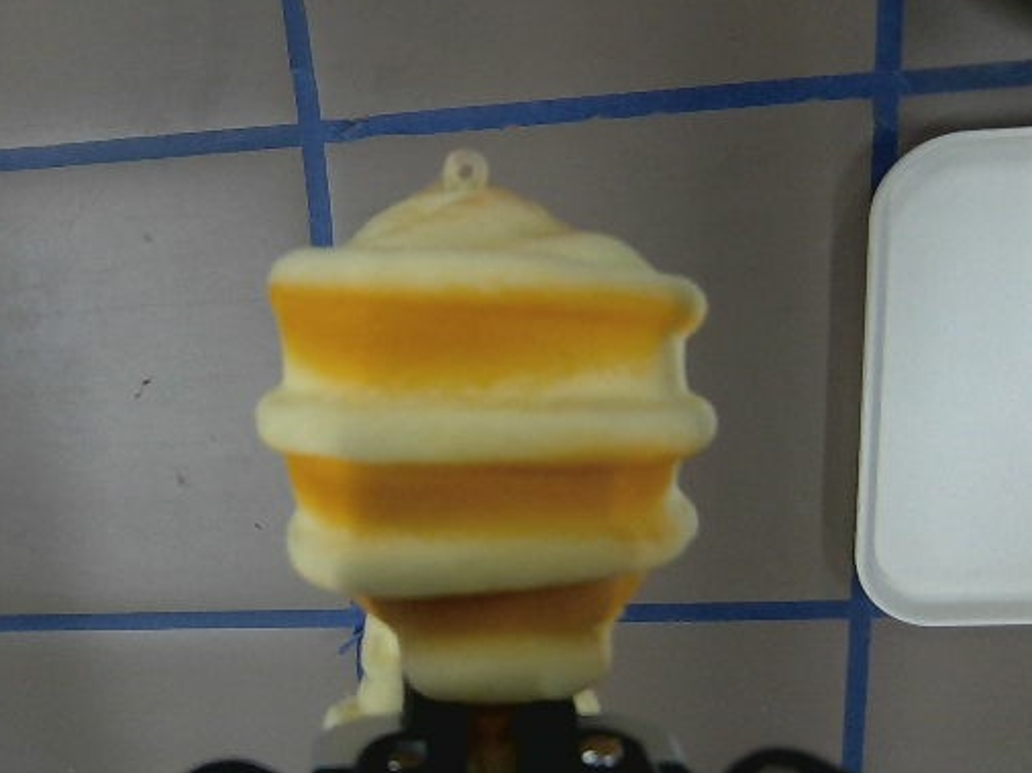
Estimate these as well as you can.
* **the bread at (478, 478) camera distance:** 12.0 cm
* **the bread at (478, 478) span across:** 6.2 cm
